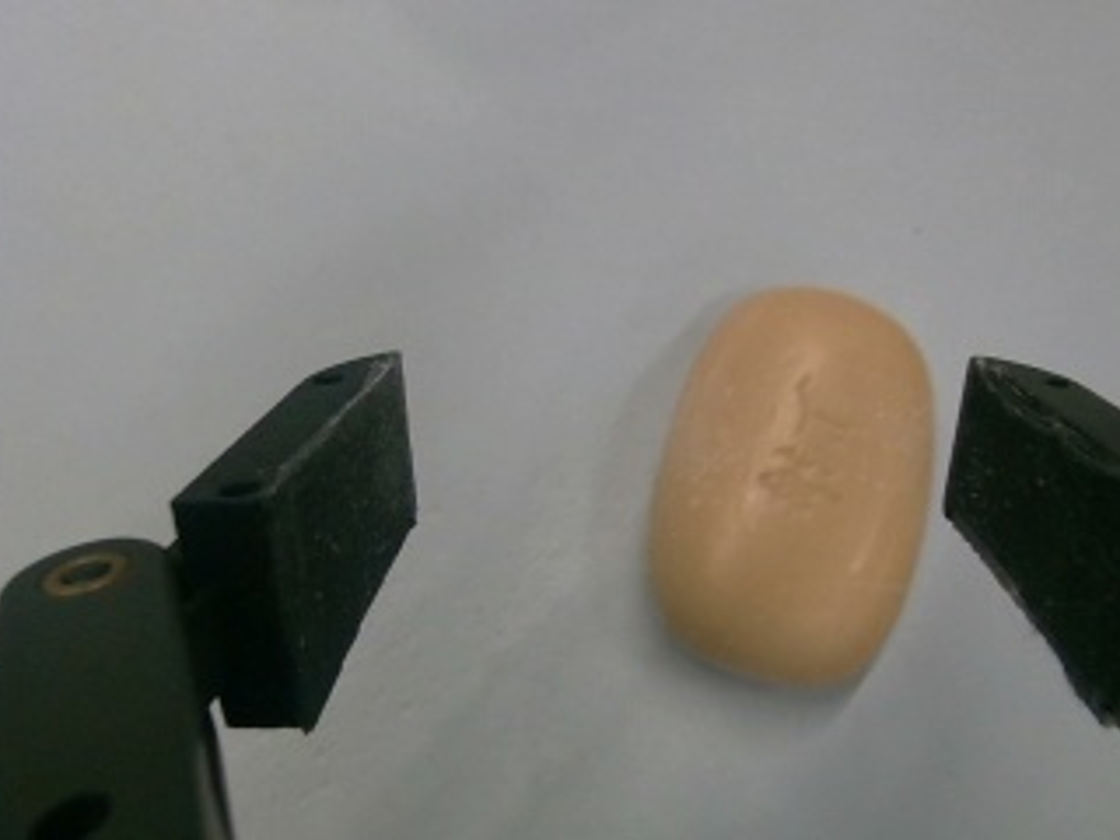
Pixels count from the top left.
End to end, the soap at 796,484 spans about 8.9 cm.
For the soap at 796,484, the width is 5.7 cm.
